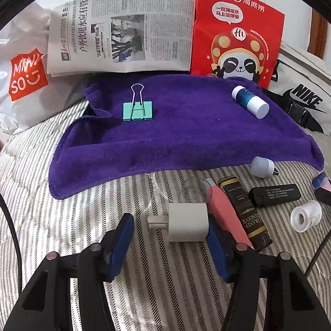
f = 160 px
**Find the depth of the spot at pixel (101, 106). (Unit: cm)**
Approx. 21.1 centimetres

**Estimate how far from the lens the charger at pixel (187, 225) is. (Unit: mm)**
Approx. 100 millimetres

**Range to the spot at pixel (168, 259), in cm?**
Approx. 10.5 centimetres

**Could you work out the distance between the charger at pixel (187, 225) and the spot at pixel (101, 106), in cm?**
Approx. 20.4 centimetres

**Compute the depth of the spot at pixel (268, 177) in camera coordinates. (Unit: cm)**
Approx. 14.9 centimetres

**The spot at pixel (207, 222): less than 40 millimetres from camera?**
Nope

